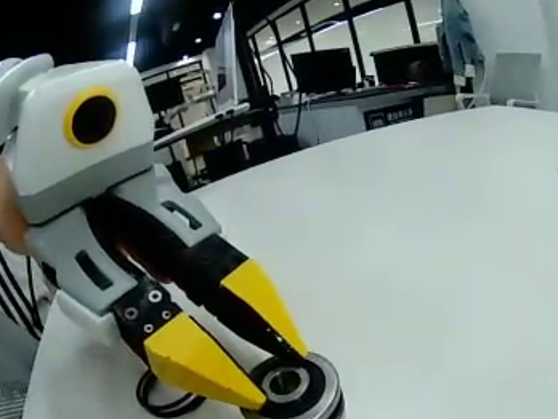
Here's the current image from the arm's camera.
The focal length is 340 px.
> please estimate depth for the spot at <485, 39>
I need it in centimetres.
Close to 182.5 centimetres.
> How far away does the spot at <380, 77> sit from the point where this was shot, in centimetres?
Roughly 312.5 centimetres from the viewpoint.
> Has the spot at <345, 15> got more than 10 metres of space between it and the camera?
no
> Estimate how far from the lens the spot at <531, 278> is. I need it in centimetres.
It's 15.9 centimetres away.
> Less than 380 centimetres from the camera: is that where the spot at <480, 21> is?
yes
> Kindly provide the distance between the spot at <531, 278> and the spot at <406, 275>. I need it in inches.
3.2 inches or so.
